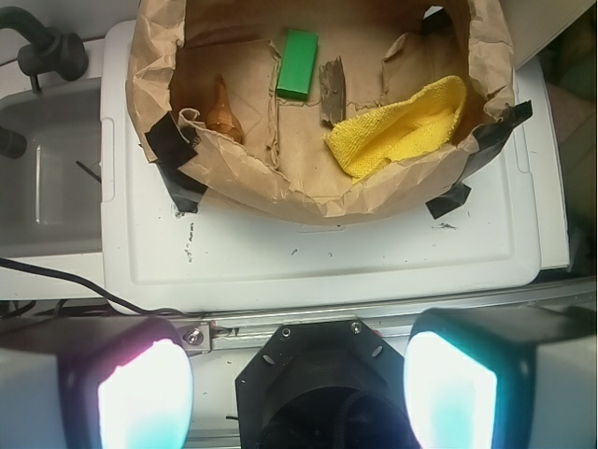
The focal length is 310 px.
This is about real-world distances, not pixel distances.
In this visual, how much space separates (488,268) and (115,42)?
1.425 feet

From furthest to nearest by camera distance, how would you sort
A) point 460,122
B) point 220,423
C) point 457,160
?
point 220,423, point 460,122, point 457,160

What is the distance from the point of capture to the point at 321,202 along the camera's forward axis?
0.155m

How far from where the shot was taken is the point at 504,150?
28.8 cm

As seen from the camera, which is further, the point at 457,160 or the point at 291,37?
the point at 291,37

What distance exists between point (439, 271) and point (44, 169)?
415 millimetres

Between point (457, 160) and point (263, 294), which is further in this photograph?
point (263, 294)

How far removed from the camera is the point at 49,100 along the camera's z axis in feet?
1.013

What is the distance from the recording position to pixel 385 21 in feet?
0.938

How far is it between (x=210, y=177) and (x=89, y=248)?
0.664 feet

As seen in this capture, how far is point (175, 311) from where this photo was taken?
11.14 inches

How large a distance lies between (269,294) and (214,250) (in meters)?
0.065

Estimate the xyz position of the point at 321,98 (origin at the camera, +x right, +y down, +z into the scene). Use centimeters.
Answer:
(3.4, -11.9, 27.9)

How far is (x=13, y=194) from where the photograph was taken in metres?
0.310

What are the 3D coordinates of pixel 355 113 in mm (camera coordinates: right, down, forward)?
(68, -110, 290)

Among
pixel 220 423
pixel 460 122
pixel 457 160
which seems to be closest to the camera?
pixel 457 160

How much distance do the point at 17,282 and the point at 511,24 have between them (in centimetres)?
54.9

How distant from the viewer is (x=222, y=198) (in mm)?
201

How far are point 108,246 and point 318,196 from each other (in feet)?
0.670

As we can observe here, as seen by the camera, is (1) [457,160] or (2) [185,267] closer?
(1) [457,160]

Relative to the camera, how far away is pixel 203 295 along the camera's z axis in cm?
28.3

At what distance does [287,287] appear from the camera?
0.282 m

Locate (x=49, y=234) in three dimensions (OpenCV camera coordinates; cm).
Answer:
(-24.3, 0.5, 30.4)
